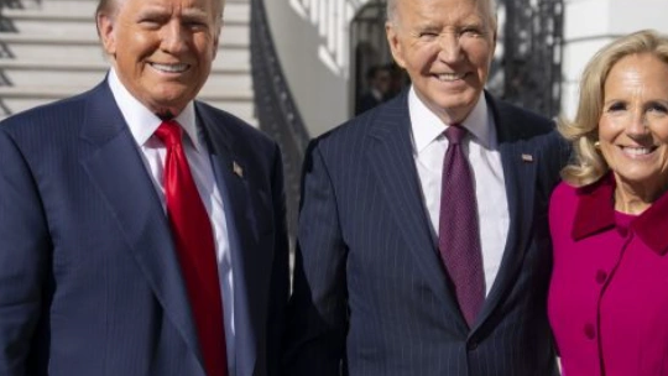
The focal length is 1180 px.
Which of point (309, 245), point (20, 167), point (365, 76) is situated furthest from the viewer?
point (365, 76)

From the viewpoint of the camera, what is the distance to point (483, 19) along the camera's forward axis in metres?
2.96

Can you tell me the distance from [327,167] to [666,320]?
3.17ft

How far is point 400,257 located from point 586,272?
46cm

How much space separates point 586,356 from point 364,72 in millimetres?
12353

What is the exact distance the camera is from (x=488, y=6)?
2.98 meters

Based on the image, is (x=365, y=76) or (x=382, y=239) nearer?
(x=382, y=239)

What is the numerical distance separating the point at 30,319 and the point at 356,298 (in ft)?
2.81

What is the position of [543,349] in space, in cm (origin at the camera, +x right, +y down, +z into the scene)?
(54, 42, 306)

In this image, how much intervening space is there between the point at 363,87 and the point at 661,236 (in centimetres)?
1183

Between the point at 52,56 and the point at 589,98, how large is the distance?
309 inches

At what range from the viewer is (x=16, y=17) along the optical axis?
10476 mm

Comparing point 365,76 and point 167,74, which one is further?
point 365,76

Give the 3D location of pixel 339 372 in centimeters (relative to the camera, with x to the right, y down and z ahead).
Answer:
(1, 49, 313)

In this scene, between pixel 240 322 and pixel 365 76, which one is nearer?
pixel 240 322

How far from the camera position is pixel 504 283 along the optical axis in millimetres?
2912

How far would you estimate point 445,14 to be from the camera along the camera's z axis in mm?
2927

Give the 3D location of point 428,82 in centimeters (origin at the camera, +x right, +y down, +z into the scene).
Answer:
(24, -27, 297)

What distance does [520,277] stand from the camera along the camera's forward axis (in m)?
2.96

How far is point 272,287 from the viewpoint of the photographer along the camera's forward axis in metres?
3.08

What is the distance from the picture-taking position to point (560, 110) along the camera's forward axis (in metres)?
9.31

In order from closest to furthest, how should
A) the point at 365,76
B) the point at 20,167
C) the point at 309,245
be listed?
the point at 20,167, the point at 309,245, the point at 365,76

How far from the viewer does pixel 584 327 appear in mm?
2788
